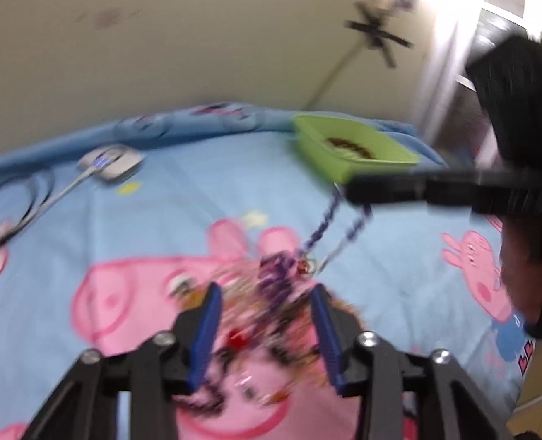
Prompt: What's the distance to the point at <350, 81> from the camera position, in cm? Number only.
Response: 48.1

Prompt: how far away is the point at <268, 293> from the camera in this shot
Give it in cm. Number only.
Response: 20.2

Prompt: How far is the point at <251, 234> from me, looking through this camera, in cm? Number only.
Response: 25.0

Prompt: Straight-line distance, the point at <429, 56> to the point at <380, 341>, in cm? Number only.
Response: 79.1

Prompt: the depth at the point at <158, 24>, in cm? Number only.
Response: 25.2

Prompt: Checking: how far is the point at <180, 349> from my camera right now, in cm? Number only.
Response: 7.1

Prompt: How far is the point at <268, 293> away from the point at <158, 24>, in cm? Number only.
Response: 37.2

